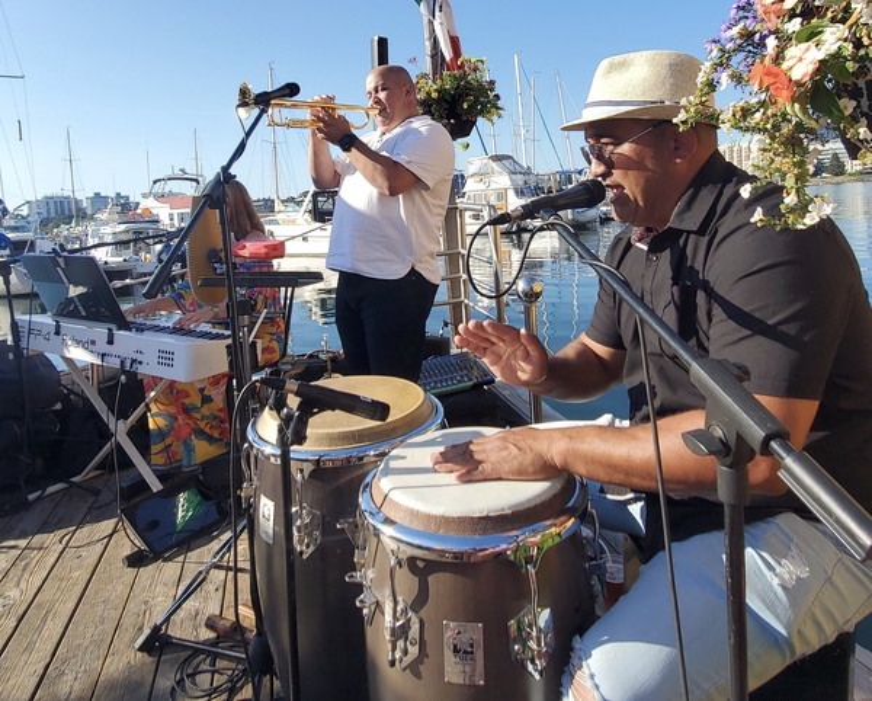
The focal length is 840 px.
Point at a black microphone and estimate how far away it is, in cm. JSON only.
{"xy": [330, 399], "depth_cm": 123.4}
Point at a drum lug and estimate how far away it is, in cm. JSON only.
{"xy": [532, 629], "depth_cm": 116.0}
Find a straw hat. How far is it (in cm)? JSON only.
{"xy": [640, 87], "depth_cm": 141.6}
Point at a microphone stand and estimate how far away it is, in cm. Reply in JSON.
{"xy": [239, 336], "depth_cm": 175.2}
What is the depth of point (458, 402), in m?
2.52
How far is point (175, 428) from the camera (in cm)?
258.6
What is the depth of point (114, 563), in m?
2.10
